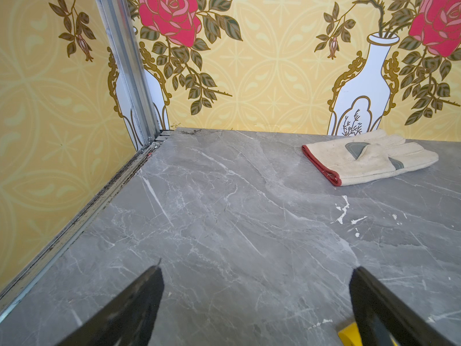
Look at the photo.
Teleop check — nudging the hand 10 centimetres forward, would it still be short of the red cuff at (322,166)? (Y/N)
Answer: Y.
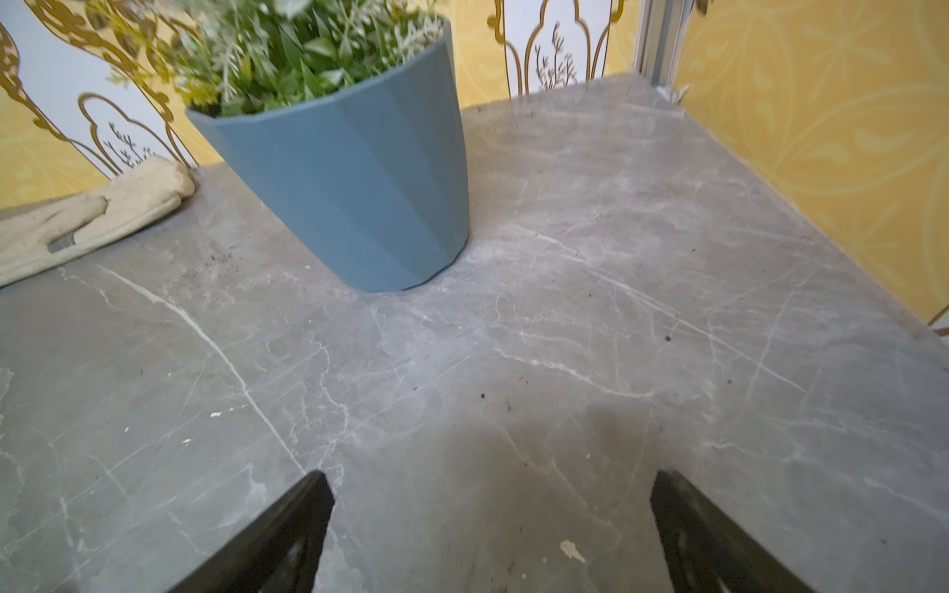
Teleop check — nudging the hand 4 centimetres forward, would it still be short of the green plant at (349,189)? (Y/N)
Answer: Y.
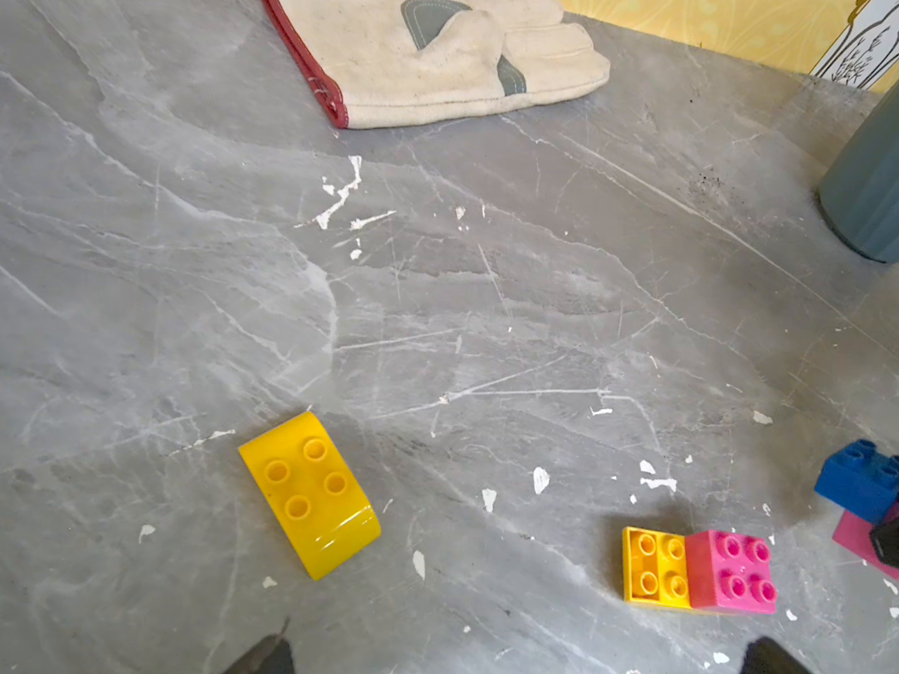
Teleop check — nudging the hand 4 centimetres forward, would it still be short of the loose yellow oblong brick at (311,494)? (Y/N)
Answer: Y.
